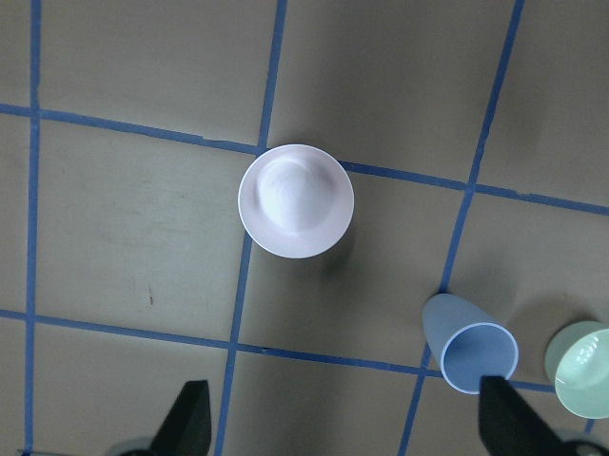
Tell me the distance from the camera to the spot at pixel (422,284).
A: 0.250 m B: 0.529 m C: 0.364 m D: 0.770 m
B

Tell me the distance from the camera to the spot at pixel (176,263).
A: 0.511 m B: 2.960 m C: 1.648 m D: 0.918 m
A

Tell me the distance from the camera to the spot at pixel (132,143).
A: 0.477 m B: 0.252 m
A

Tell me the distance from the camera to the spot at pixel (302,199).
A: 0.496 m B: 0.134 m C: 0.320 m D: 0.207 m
A

